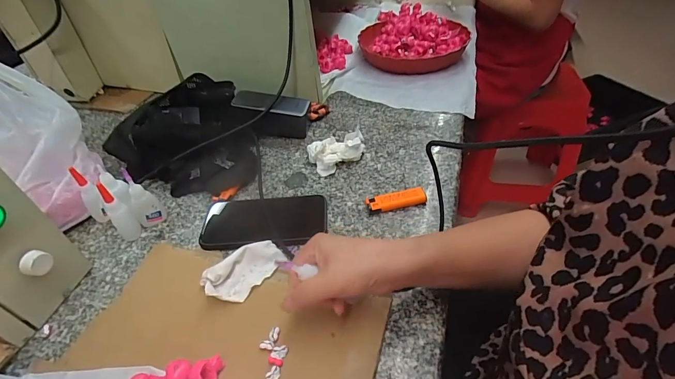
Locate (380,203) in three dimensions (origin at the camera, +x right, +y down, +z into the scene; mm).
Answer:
(58, 19, 477)

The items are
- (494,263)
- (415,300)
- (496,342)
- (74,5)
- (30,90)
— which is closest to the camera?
(494,263)

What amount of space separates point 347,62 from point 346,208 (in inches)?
17.42

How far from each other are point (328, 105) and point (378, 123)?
0.11 meters

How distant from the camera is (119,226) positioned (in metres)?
0.47

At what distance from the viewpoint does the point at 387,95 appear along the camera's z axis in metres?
0.71

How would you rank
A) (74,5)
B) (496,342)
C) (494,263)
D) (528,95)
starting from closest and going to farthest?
(494,263), (496,342), (74,5), (528,95)

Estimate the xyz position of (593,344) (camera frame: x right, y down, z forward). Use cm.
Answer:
(14.8, 9.0, 20.6)

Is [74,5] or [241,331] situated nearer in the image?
[241,331]

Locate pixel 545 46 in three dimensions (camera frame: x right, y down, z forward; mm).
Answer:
(575, -396, 981)

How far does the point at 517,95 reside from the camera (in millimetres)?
1055

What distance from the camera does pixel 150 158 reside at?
0.54 metres

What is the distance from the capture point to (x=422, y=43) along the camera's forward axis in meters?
0.78

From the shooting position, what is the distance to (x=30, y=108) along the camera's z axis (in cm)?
53.5

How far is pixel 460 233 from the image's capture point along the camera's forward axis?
1.157 ft

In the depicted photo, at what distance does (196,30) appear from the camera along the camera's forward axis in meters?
0.71

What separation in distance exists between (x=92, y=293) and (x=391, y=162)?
1.420ft

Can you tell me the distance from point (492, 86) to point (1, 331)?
1121 millimetres

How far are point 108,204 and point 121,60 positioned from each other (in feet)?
1.59

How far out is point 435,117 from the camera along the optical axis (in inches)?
25.21

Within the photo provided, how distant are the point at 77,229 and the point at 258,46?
0.47 metres

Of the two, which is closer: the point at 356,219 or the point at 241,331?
the point at 241,331

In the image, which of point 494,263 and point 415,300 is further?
point 415,300
